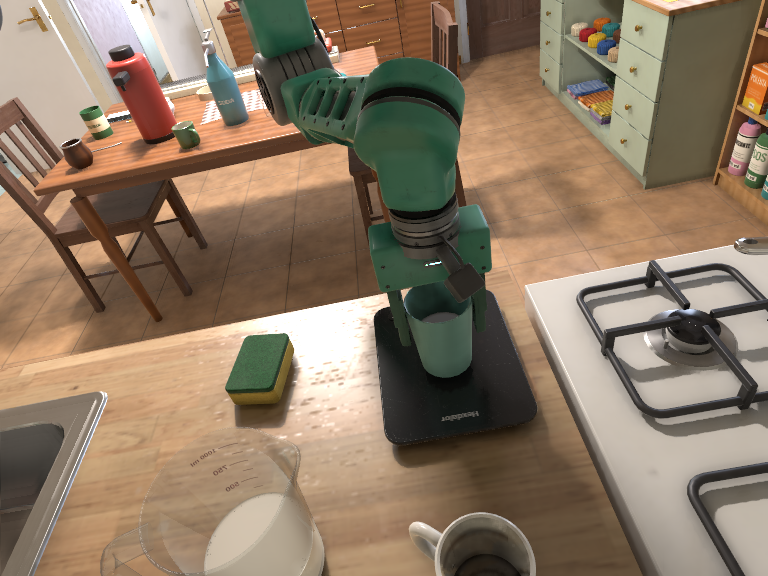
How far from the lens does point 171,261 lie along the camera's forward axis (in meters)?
2.28

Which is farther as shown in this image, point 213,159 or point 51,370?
point 213,159

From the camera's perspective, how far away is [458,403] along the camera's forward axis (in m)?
0.56

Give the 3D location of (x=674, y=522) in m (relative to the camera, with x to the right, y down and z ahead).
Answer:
(0.272, 0.219, 0.468)

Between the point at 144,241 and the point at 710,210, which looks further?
the point at 144,241

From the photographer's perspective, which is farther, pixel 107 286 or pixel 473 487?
pixel 107 286

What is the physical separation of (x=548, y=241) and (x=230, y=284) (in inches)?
58.79

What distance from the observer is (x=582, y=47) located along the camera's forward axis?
9.003 ft

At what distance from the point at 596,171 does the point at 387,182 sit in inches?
96.64

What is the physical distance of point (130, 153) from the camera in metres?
1.86

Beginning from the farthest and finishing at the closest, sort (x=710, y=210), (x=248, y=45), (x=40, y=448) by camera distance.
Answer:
(x=248, y=45) > (x=710, y=210) > (x=40, y=448)

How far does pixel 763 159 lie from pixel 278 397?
2236 millimetres

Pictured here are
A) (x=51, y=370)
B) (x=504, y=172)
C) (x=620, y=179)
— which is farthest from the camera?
(x=504, y=172)

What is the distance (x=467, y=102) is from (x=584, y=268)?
6.374 ft

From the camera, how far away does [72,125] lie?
3871mm

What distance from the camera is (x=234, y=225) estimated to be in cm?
283.3

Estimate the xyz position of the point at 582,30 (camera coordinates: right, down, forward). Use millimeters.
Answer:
(1100, -1427, 2771)

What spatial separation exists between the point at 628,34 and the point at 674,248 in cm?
97.3

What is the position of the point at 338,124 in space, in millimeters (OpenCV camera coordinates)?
(-42, -152, 465)

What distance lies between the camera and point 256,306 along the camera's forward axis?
2.25m

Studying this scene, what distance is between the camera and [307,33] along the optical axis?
25.99 inches

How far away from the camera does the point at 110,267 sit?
2740 mm

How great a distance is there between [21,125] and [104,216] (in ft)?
1.73
